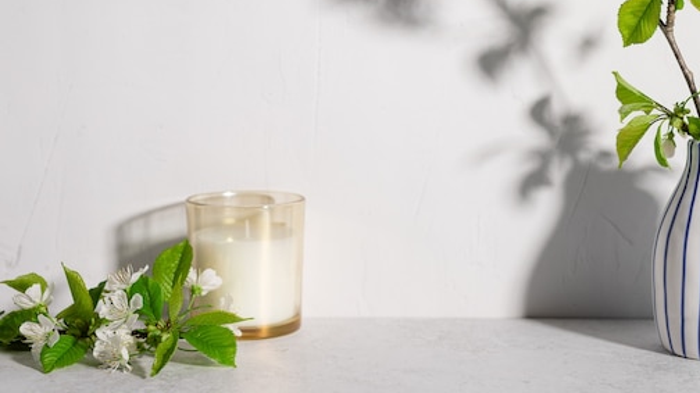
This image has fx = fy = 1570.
Find the distance between the cherry blossom branch at (663, 22) and the camera. Answer in centimetres. Roughly is fine. Return JSON. -> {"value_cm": 115}
Find the distance between the glass candle holder at (252, 256) and the camera. Answer in centimetres. Roughly is fine. Return JSON. -> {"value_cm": 113}
Find the distance between the green leaf at (172, 274) and the camera. Answer in centimetres. Roughly is fine. Return JSON. -> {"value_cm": 110}
the glass candle holder at (252, 256), width
Answer in centimetres. Roughly is fine. Return JSON. -> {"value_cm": 8}
The green leaf at (172, 274) — how long is it? Answer in centimetres. Roughly is fine. Return JSON. -> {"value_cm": 5}
